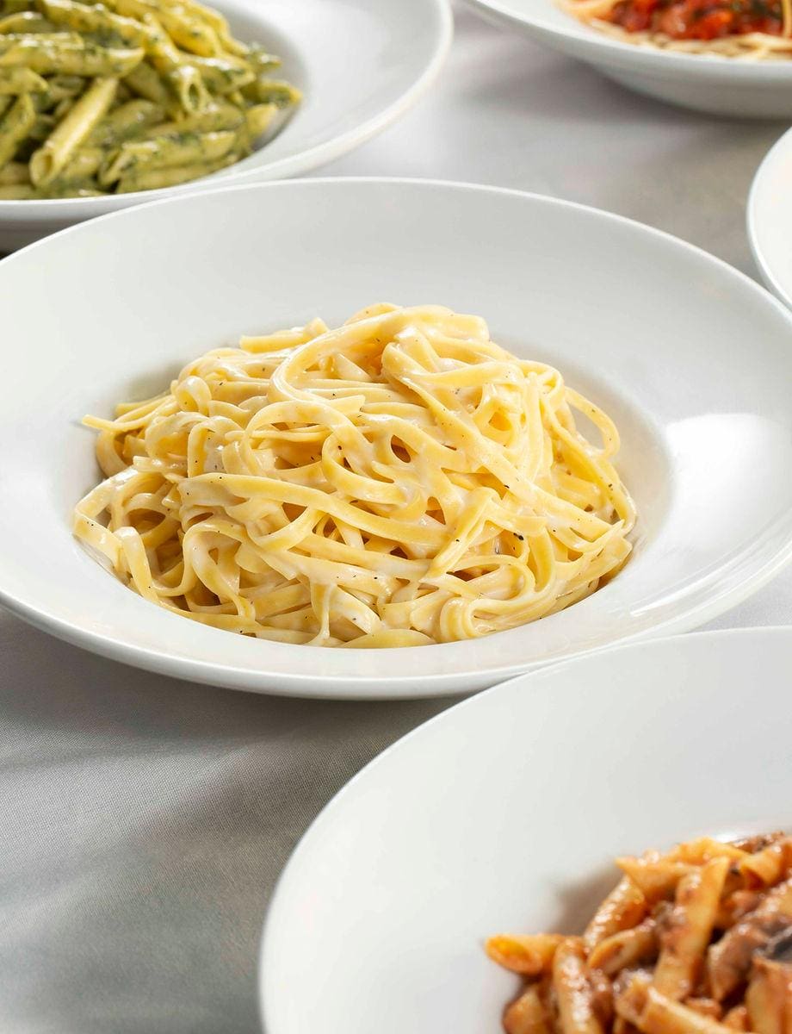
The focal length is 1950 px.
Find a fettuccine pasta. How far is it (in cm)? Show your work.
Location: (360, 487)
Edges: (78, 503), (620, 482)
Size in pixels = √((620 − 78)² + (503 − 482)²) = 542 px
Real size ≈ 17.7 cm
Distance = focal length × real size / size in pixels = 1950 × 17.7 / 542 = 63.7 cm
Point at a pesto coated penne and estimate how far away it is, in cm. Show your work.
Location: (166, 153)
Edges: (100, 171), (234, 139)
Size in pixels = √((234 − 100)² + (171 − 139)²) = 138 px
Real size ≈ 5.9 cm
Distance = focal length × real size / size in pixels = 1950 × 5.9 / 138 = 83.4 cm
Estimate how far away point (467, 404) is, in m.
0.653
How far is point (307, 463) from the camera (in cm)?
64.8
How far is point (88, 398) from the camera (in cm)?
68.2
